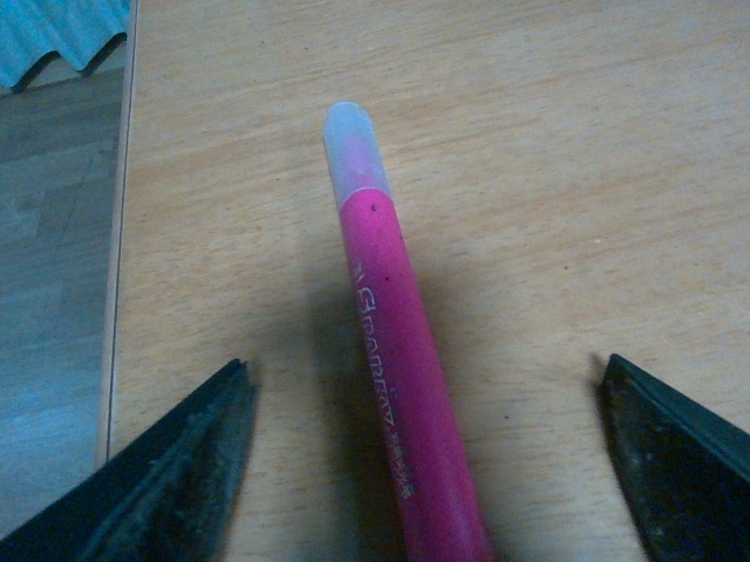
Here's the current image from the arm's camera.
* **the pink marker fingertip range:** 0.4 inches
